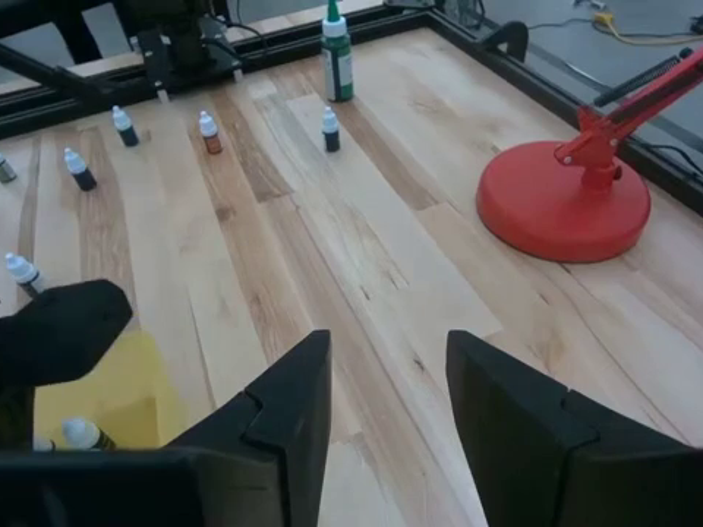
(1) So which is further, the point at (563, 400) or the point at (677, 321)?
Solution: The point at (677, 321).
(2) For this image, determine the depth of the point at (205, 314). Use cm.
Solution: It's 39.4 cm away.
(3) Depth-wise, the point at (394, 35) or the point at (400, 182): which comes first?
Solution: The point at (400, 182) is closer.
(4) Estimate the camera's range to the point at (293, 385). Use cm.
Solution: Its depth is about 7.7 cm.
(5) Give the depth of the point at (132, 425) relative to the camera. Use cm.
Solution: Close to 33.1 cm.
